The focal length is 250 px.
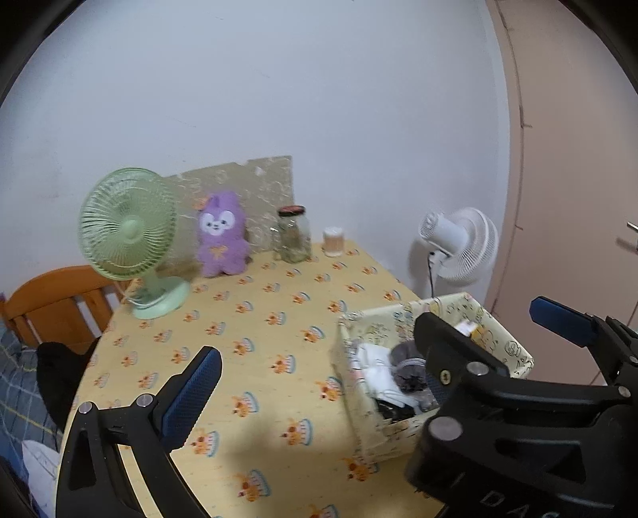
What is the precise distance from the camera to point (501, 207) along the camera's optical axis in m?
0.944

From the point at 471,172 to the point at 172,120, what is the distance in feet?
3.624

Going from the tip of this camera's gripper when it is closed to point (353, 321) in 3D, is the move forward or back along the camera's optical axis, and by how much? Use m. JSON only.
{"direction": "forward", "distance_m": 0.154}

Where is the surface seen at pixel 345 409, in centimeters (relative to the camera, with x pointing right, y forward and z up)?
(2.9, 27.5, -16.3)

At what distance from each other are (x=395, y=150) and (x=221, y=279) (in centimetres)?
66.9

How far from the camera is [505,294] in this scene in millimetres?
1060

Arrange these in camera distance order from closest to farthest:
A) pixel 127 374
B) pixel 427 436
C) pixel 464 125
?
pixel 427 436 < pixel 127 374 < pixel 464 125

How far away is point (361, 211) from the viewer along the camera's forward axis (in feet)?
2.551

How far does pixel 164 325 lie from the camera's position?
429mm

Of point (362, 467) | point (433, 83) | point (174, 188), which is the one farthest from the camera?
point (433, 83)

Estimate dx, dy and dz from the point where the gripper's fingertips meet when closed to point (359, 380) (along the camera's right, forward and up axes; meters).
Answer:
(0.033, 0.071, -0.055)

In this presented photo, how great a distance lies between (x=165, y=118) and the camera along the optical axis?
45.7 centimetres

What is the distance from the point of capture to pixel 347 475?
19.6 cm

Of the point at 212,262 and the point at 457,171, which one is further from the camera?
the point at 457,171

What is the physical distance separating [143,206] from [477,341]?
581 mm

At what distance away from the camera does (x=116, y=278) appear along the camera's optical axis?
35.6 centimetres

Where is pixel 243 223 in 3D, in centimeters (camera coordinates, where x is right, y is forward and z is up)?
(-20.5, 61.2, 14.5)

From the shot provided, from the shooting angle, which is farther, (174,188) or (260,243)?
(260,243)

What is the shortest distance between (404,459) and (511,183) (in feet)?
4.082

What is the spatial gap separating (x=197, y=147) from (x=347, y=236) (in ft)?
1.796

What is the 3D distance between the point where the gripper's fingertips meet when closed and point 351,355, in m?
0.109

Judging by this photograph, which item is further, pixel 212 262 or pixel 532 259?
pixel 532 259

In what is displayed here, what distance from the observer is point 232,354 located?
14.40 inches

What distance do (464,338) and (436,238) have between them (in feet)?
2.370

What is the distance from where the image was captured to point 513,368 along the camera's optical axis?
20.7 cm

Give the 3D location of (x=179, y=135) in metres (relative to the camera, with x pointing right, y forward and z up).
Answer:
(-0.385, 0.498, 0.387)

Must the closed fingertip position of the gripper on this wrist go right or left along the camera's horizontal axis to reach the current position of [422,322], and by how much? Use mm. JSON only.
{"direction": "right", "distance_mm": 44}
